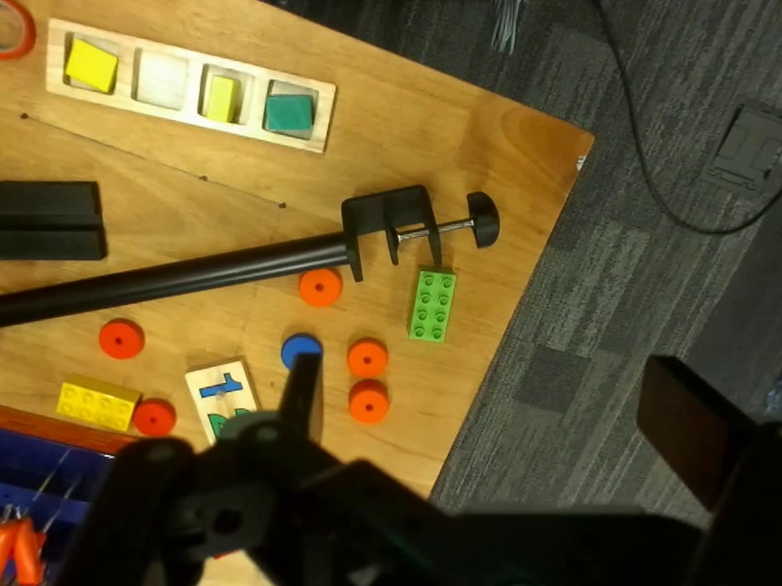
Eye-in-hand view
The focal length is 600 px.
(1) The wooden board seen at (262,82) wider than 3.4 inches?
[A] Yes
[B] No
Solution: [B]
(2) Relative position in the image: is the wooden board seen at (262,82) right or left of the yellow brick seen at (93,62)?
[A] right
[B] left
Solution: [A]
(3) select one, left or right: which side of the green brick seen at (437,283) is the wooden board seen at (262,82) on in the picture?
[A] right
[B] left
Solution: [B]
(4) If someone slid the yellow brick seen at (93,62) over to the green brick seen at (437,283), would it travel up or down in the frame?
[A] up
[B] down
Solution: [B]
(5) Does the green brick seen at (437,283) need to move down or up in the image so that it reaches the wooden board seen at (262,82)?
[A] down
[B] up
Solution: [B]
